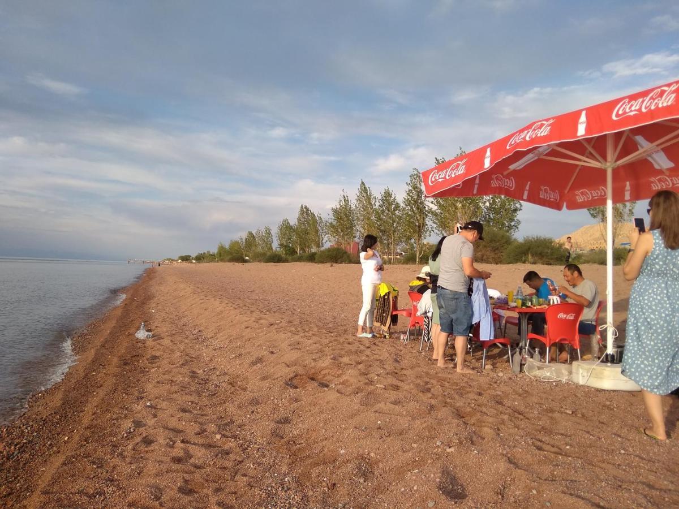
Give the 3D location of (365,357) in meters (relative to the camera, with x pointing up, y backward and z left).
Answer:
(-1.34, -5.62, -0.34)

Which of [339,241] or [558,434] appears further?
[339,241]

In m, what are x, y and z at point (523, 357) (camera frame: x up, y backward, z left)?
(-1.28, -5.32, -2.28)

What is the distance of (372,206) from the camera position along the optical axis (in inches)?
1475

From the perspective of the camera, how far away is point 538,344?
6637 mm

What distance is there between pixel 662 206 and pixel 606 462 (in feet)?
6.08

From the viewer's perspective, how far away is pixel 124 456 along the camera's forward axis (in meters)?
3.54

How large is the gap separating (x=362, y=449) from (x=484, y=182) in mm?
4089

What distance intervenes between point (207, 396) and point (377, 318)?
339 cm

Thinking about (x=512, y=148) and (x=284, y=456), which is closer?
(x=284, y=456)

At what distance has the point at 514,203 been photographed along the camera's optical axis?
89.4 feet

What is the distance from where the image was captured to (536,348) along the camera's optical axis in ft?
19.4

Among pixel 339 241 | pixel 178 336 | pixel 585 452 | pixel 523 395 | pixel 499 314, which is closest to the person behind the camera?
pixel 585 452

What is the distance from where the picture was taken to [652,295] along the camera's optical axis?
10.6 ft

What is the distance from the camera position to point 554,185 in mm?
6559

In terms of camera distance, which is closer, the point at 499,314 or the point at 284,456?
the point at 284,456

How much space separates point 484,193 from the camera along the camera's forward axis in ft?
20.0

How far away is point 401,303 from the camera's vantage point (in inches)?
496

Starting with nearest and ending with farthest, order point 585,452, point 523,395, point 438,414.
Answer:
point 585,452 → point 438,414 → point 523,395

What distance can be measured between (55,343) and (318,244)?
4307 centimetres

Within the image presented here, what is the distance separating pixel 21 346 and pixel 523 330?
9528 mm

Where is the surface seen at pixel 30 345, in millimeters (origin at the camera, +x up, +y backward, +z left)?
(-1916, -9062, 6524)

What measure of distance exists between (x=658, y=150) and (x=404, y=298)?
352 inches
